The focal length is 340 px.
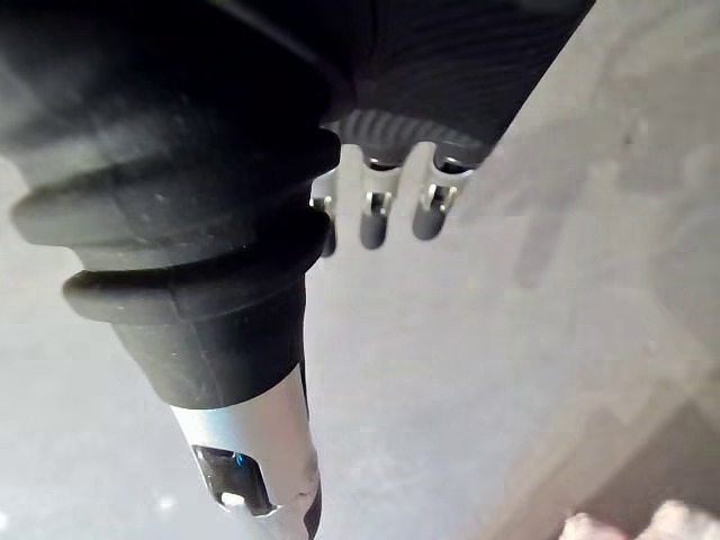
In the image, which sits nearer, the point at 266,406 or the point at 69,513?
the point at 266,406

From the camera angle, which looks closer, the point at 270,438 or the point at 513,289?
the point at 270,438

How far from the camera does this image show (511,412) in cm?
26.5

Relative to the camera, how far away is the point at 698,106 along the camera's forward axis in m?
0.305

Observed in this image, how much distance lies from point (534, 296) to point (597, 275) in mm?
57

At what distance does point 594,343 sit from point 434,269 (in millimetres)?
141

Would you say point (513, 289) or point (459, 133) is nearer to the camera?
point (459, 133)

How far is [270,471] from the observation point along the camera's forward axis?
8.1 cm

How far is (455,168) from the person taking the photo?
126 millimetres

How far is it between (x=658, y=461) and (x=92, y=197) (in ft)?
1.241

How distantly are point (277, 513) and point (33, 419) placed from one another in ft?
0.969

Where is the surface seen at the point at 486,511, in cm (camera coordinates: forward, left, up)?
(25.3, -10.1, -17.0)

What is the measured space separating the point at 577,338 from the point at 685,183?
6.85 inches

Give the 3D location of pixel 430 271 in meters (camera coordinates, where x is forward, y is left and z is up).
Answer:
(0.283, -0.066, 0.010)

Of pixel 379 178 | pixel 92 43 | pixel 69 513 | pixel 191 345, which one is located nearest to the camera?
pixel 92 43

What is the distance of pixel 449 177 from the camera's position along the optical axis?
0.137m

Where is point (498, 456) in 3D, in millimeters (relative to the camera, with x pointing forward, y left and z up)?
(259, -113, -132)

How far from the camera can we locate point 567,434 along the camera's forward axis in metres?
0.262

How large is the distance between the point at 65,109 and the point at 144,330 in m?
0.034

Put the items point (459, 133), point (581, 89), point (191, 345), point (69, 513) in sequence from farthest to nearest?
point (581, 89)
point (69, 513)
point (459, 133)
point (191, 345)

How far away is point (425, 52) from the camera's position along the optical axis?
0.061 m

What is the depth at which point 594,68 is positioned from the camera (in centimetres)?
31.1

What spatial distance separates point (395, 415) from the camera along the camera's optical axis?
26.4cm
